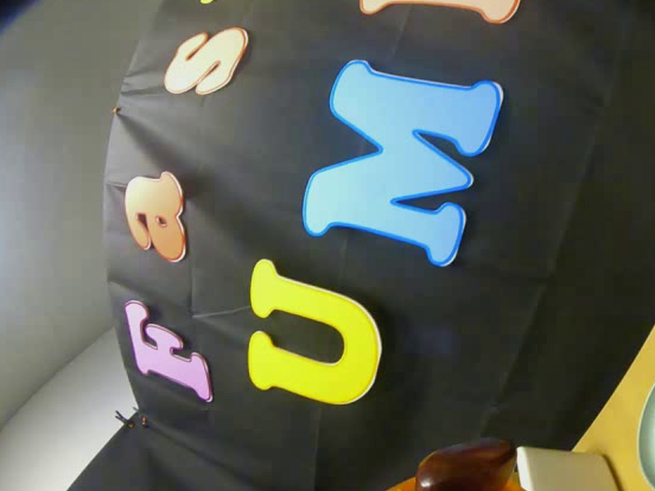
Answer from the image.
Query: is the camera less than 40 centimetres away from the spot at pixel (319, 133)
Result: Nope
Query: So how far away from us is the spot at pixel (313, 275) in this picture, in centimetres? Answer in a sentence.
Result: The range from the camera to the spot at pixel (313, 275) is 73.9 centimetres.
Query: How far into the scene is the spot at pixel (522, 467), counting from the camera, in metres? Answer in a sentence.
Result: From the viewpoint of this photo, the spot at pixel (522, 467) is 0.375 metres away.
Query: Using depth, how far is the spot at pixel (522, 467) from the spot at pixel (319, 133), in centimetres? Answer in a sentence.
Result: The real-world distance between the spot at pixel (522, 467) and the spot at pixel (319, 133) is approximately 69.3 centimetres.
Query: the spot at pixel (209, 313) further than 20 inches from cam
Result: Yep
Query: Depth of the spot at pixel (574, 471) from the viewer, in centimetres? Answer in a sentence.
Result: Relative to the camera, the spot at pixel (574, 471) sits at a depth of 34.2 centimetres.
